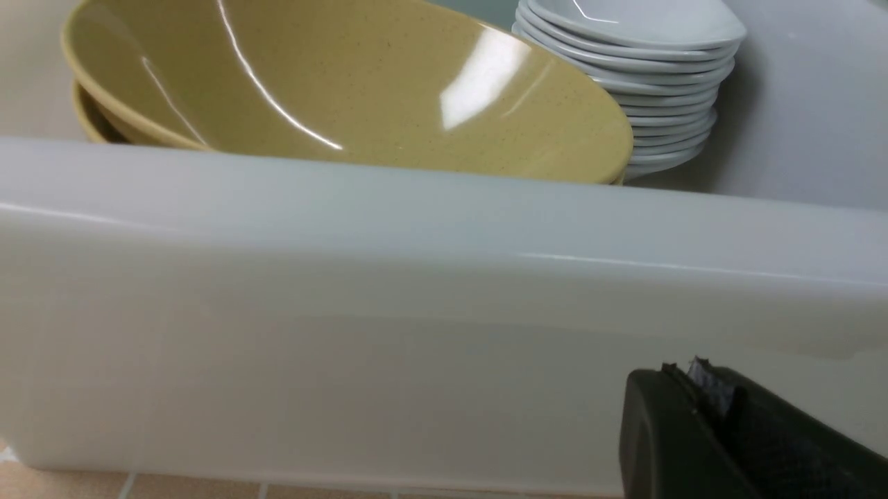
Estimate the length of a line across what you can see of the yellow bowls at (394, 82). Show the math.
Actual size ≈ 22.1 cm
Opposite edges: (65, 54), (614, 101)
Size in the image = √((614 - 65)² + (101 - 54)²) = 551 px
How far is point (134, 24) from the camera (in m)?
0.27
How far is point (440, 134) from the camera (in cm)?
34.6
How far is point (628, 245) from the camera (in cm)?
12.9
